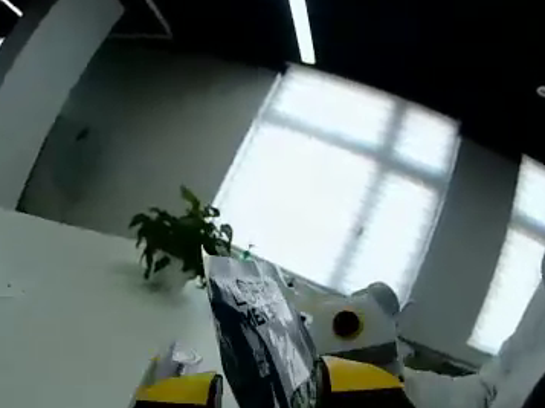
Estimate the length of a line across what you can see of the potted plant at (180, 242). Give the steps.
Real size ≈ 31.0 cm
Edges: (142, 265), (219, 220)
Size in the image = √((219 - 142)² + (265 - 220)²) = 89 px
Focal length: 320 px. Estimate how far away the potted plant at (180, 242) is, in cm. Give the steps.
Depth = focal length · real size / size in the image = 320 · 31.0 / 89 = 111.5 cm
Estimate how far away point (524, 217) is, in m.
2.176
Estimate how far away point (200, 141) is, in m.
2.857
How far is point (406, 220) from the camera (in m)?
2.434
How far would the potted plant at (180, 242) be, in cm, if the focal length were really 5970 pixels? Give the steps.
Depth = focal length · real size / size in the image = 5970 · 31.0 / 89 = 2079.4 cm
